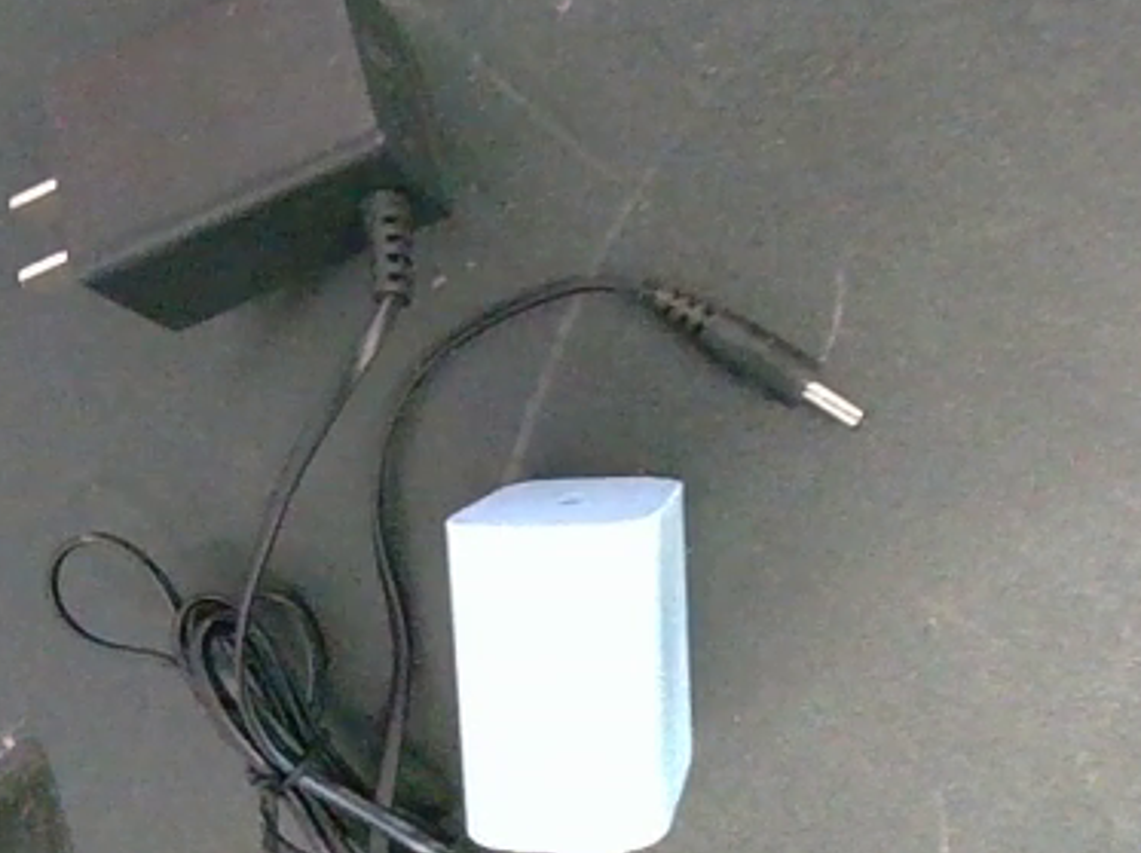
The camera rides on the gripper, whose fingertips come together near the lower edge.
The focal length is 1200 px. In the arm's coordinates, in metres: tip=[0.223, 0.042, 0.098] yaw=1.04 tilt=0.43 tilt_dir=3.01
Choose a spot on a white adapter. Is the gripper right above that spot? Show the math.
White adapter: pixel (567, 570)
Going straight down, the gripper lands at: (724, 604)
Error right in the image ≈ -0.015 m
Error up in the image ≈ 0.012 m
Image right, in the arm's axes = (cos(yaw), sin(yaw)) = (cos(1.04), sin(1.04)) = (0.506, 0.862)
Image up, in the arm's axes = (-sin(yaw), cos(yaw)) = (-0.862, 0.506)
Move = error right × image right + error up × image up = -0.015 × (0.506, 0.862) + 0.012 × (-0.862, 0.506) = (-0.018, -0.007) m
Target = tip + move = (0.223, 0.042) + (-0.018, -0.007) = (0.205, 0.035) m
Distance to move = √((-0.018)² + (-0.007)²) = 0.019 m
Lined up (within 0.02 m)? 0.019 < 0.02, so yes
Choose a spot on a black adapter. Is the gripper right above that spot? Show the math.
Black adapter: pixel (227, 142)
Going straight down, the gripper lands at: (724, 604)
Error right in the image ≈ -0.065 m
Error up in the image ≈ 0.066 m
Image right, in the arm's axes = (cos(yaw), sin(yaw)) = (cos(1.04), sin(1.04)) = (0.506, 0.862)
Image up, in the arm's axes = (-sin(yaw), cos(yaw)) = (-0.862, 0.506)
Move = error right × image right + error up × image up = -0.065 × (0.506, 0.862) + 0.066 × (-0.862, 0.506) = (-0.090, -0.023) m
Target = tip + move = (0.223, 0.042) + (-0.090, -0.023) = (0.133, 0.019) m
Distance to move = √((-0.090)² + (-0.023)²) = 0.093 m
Lined up (within 0.02 m)? 0.093 ≥ 0.02, so no
